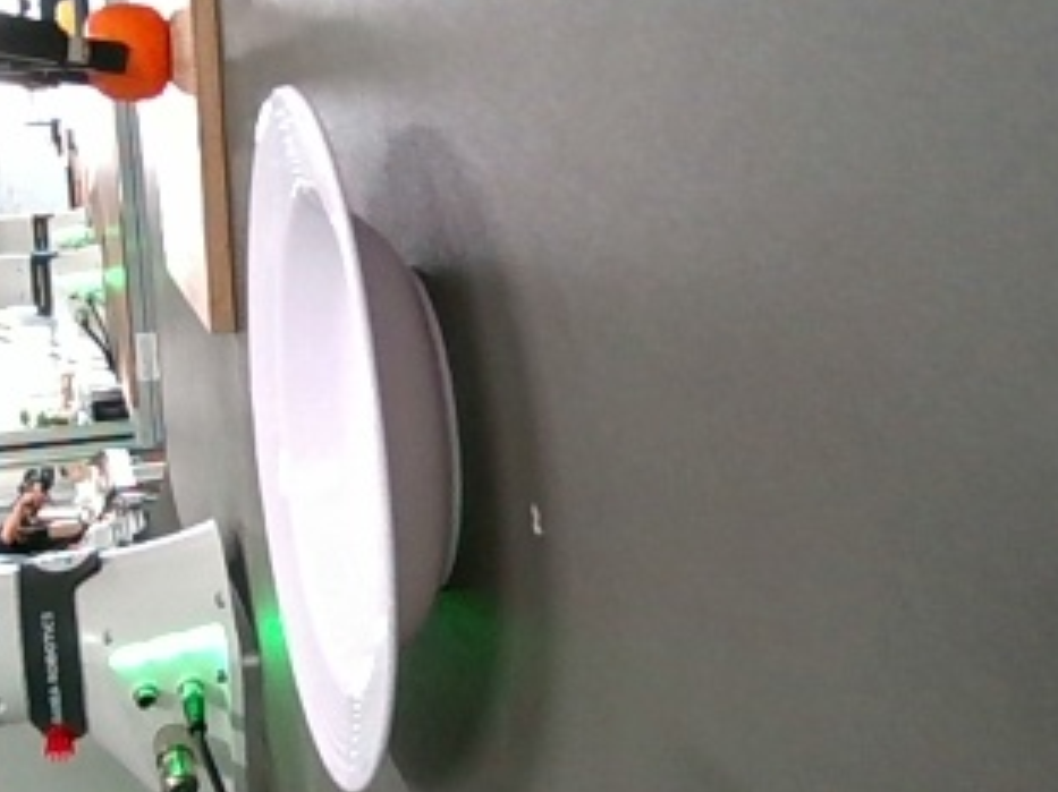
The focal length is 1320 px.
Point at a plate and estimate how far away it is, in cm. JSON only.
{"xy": [328, 440], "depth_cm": 47.2}
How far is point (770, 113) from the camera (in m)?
0.20
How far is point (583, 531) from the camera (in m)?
0.29
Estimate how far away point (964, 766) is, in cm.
17.1
